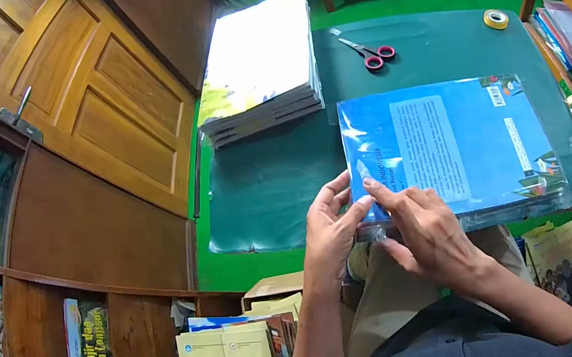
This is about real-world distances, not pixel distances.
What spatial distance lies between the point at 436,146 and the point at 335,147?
0.147 metres

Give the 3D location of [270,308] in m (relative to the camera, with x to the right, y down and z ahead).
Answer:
(-0.050, 0.329, 0.741)

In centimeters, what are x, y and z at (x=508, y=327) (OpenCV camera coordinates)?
(24.7, 17.0, 25.1)

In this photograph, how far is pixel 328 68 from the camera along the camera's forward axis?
0.503m

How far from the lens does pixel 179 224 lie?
130.1 centimetres

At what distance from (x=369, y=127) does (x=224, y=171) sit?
247 millimetres

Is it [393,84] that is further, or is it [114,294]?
[114,294]

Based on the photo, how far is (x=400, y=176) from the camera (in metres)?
0.379

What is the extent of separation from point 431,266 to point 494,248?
300 mm

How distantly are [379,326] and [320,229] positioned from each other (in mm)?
280

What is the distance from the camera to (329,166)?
0.447 meters

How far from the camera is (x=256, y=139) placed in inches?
19.99

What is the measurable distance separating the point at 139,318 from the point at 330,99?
27.36 inches

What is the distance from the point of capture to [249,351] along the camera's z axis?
0.493m

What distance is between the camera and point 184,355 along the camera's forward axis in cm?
53.0

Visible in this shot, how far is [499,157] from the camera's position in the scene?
0.338 meters

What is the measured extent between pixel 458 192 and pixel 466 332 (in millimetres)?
177

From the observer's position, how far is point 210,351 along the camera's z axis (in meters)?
0.519

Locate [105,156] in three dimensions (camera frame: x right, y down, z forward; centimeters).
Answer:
(-68.5, -8.9, 101.4)
